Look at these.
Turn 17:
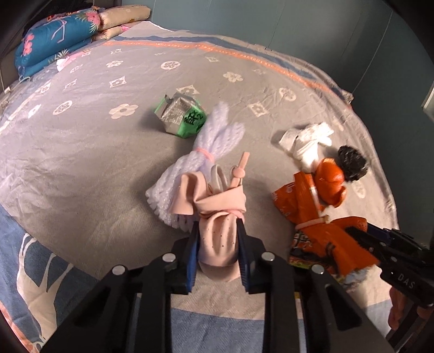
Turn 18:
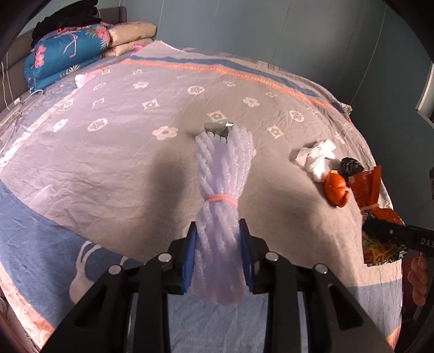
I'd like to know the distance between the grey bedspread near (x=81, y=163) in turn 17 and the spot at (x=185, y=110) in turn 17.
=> approx. 14.5 cm
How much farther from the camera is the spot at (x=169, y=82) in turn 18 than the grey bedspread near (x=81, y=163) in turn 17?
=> 25.3 cm
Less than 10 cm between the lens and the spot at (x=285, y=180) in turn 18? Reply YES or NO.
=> NO
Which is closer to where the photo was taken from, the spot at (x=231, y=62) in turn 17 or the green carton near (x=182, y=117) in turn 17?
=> the green carton near (x=182, y=117) in turn 17
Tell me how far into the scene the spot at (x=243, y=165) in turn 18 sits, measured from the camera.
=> approx. 13.9 cm
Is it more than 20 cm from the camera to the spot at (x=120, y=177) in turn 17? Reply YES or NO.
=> NO
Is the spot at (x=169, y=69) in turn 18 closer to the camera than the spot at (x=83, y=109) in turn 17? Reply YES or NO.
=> NO
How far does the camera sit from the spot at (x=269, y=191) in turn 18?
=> approx. 24.1 cm
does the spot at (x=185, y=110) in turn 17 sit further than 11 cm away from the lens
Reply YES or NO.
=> YES
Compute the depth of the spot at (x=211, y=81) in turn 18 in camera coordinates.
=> approx. 44.2 cm
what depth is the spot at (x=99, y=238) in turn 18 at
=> approx. 14.6 cm
